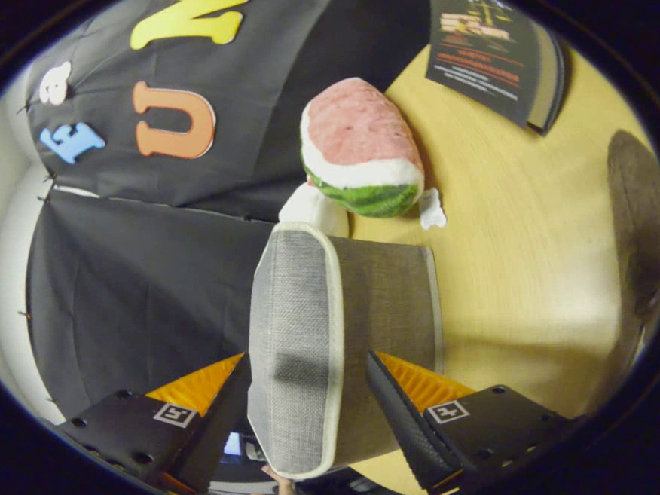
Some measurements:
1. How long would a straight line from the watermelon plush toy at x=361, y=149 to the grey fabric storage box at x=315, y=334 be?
21.2 centimeters
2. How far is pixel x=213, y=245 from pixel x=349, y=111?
83.5 centimeters
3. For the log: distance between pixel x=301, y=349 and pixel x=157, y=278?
94.9 centimeters
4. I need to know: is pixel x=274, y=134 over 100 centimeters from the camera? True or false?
false
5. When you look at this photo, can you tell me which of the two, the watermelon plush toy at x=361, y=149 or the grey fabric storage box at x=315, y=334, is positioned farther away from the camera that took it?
the watermelon plush toy
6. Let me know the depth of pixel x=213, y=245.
90.8 centimeters
